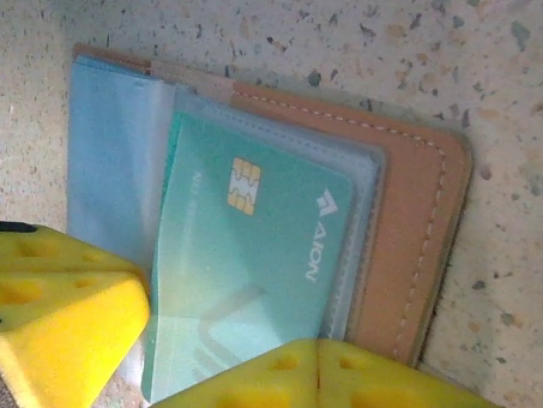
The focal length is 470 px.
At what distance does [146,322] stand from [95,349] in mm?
19

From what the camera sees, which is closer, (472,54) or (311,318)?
(472,54)

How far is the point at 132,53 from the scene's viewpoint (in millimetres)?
157

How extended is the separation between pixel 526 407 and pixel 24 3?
0.880ft

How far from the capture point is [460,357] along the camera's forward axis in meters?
0.08

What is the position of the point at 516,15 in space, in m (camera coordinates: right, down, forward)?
(0.036, -0.028, 0.066)

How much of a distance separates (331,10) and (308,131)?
25mm

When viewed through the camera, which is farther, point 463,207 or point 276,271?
point 276,271

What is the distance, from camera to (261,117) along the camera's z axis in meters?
0.10

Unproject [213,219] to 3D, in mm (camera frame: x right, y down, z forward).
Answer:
(-13, 3, 112)

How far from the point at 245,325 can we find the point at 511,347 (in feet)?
0.19

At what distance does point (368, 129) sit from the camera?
0.278 feet

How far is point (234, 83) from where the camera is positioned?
11.3 cm

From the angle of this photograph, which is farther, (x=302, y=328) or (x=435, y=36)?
(x=302, y=328)

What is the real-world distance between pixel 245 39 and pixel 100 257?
2.78 inches

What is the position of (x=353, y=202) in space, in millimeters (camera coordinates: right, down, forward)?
(15, 0, 86)

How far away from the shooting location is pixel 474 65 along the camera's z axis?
7.1 cm

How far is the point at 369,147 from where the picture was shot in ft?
0.28

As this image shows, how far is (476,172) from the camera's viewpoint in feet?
0.24

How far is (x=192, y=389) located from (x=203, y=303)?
47 mm

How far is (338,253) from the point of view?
0.09 m
